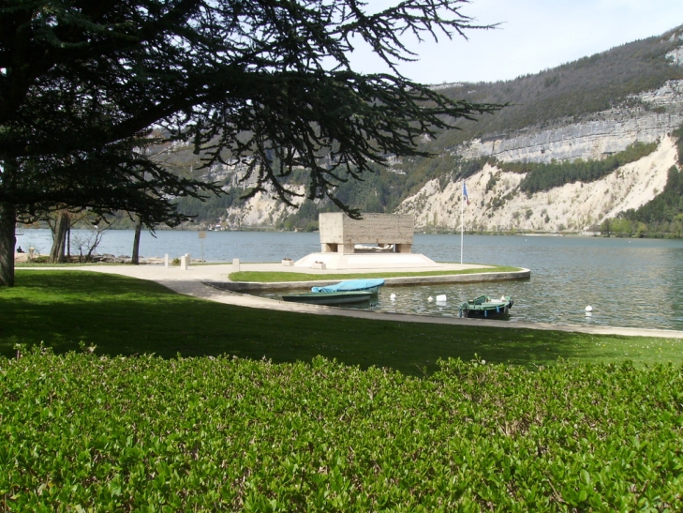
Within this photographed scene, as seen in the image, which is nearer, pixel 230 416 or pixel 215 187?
pixel 230 416

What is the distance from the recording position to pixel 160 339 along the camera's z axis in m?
10.5

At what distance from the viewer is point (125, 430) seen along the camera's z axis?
3829 millimetres

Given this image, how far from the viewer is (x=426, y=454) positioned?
3.67 meters

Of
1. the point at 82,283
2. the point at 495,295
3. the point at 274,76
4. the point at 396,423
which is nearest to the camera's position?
the point at 396,423

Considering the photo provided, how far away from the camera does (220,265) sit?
38.2 m

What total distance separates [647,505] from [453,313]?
71.5 feet

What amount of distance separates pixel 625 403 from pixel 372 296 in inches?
895

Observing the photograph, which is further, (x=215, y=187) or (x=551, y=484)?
(x=215, y=187)

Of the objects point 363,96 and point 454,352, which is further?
point 454,352

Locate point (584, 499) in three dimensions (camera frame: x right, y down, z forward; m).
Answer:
(1.18, 1.18, 2.95)

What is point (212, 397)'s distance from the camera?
484cm

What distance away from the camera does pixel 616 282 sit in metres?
41.4

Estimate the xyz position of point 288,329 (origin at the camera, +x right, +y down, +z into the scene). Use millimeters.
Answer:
(-1132, 1550, 12899)

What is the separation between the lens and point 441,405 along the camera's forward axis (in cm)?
494

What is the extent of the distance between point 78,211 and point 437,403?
6.77 metres

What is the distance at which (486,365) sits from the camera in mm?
6694

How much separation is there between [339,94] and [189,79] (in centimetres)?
213

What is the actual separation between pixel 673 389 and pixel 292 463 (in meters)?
3.99

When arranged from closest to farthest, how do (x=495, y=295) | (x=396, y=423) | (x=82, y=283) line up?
(x=396, y=423)
(x=82, y=283)
(x=495, y=295)

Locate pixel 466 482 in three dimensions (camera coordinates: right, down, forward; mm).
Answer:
(649, 1177, 3169)

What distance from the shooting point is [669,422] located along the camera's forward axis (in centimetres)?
455

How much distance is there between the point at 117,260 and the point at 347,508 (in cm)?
4945
